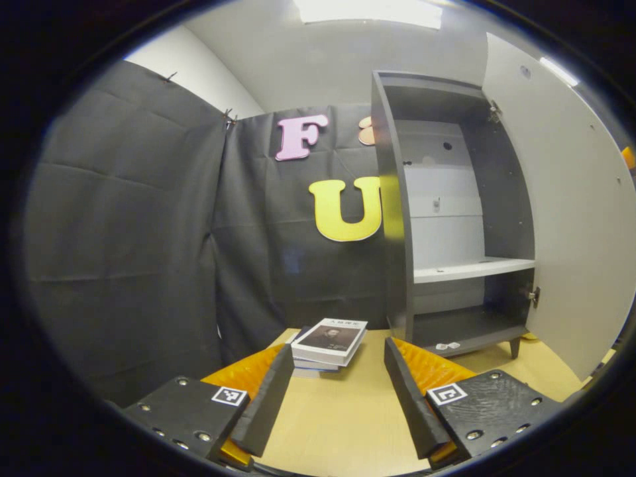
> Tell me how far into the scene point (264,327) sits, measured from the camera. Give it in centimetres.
97.0
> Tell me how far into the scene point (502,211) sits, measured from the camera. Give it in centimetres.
47.2
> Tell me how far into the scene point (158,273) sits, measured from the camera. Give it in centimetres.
63.8
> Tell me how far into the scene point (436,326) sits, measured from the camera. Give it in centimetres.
49.7
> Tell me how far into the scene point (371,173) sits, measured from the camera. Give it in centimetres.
93.5
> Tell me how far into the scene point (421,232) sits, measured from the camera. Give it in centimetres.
65.4
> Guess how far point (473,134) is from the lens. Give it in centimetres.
54.8
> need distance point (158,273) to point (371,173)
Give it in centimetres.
104.4
